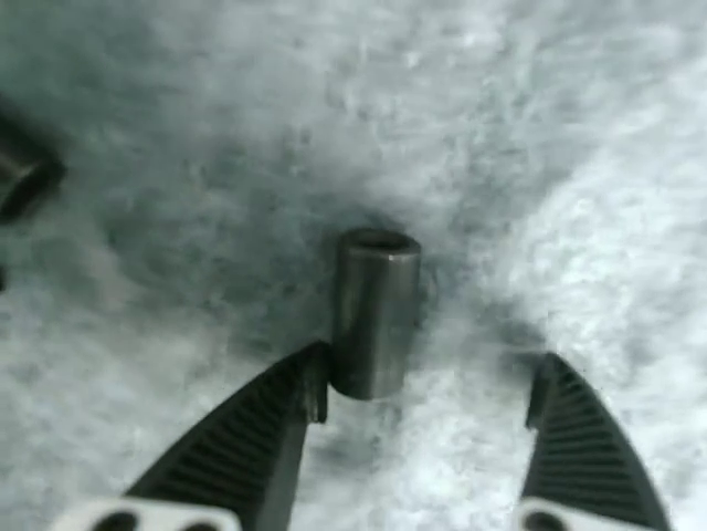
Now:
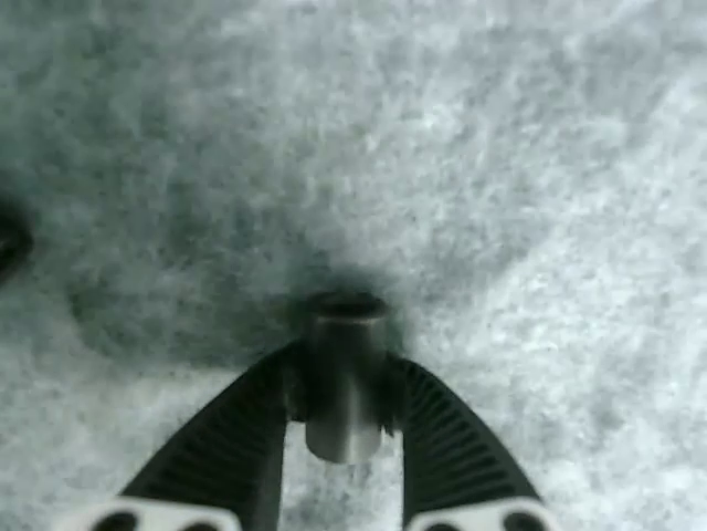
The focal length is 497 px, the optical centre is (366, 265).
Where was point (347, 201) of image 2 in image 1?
[386, 123]
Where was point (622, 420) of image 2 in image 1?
[655, 356]
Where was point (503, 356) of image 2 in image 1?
[540, 290]
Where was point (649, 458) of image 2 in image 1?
[682, 394]
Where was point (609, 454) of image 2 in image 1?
[641, 390]
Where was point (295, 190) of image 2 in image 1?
[334, 112]
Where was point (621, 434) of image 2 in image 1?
[654, 369]
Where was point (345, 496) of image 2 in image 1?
[375, 438]
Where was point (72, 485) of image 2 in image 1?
[103, 423]
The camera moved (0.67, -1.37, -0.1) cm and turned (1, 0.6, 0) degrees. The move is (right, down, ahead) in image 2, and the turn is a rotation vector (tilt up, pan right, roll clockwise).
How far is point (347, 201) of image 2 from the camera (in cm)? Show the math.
Match in image 1: (386, 123)
Lens distortion: small
Corrected for the turn = (386, 123) rotated by (-1, -0.6, 0) degrees = (381, 132)
Shift in y = 132 − 201 = -69 px
Pixels from centre = 132 − 265 = -133 px
Depth = (focal length × move down − pixels from centre × move ahead) ÷ shift = (497 × (-1.37) − (-133) × (-0.1)) ÷ (-69) = (-680.89 − 13.3) ÷ (-69) = -694.19 ÷ (-69) = 10.1 cm
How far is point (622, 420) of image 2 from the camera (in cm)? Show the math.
Match in image 1: (655, 356)
Lens distortion: small
Corrected for the turn = (655, 356) rotated by (-1, -0.6, 0) degrees = (649, 364)
Shift in y = 364 − 420 = -56 px
Pixels from centre = 364 − 265 = 99 px
Depth = (focal length × move down − pixels from centre × move ahead) ÷ shift = (497 × (-1.37) − 99 × (-0.1)) ÷ (-56) = (-680.89 − (-9.9)) ÷ (-56) = -670.99 ÷ (-56) = 12.0 cm
